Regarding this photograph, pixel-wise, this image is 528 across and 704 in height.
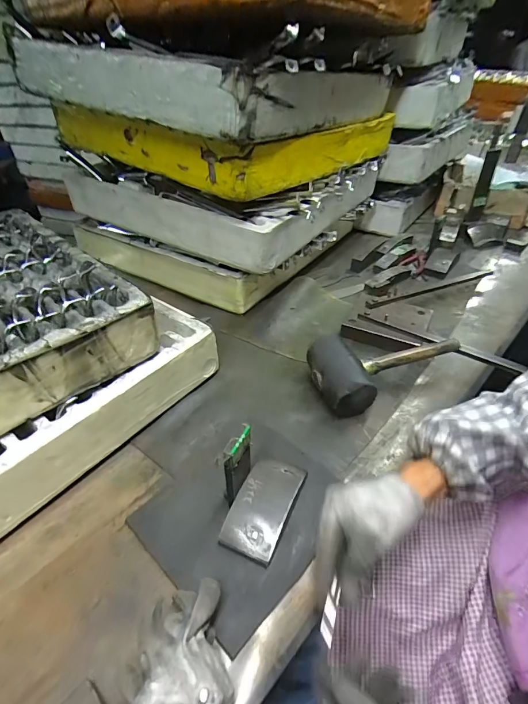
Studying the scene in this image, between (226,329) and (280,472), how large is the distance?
0.34 m

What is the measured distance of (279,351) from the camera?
653 mm

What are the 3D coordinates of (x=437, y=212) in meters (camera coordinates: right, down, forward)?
(0.555, -0.446, 1.154)

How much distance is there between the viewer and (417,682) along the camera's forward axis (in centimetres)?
39.2

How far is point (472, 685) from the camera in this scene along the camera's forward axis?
0.34m

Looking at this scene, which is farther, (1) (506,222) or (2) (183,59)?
(1) (506,222)

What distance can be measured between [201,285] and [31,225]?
1.078 feet

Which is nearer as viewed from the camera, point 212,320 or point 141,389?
point 141,389

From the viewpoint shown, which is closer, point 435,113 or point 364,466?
point 364,466

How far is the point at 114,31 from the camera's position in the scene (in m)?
0.52

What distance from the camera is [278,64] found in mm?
467

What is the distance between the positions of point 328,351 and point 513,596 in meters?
0.34

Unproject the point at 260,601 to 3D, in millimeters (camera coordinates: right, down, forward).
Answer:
(-4, 241, 349)

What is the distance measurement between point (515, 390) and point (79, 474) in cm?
50.7

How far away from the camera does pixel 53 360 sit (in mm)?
392

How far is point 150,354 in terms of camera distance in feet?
1.60

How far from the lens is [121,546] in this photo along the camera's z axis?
0.40 meters

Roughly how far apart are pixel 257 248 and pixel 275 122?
185 millimetres

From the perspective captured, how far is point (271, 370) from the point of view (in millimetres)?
616

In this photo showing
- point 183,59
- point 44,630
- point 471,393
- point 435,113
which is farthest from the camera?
point 435,113

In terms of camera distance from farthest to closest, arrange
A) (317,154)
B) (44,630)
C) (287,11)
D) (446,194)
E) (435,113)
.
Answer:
(446,194), (435,113), (317,154), (287,11), (44,630)

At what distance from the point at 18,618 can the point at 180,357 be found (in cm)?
31.7

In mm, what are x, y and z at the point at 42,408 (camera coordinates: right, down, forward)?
(-250, 63, 407)
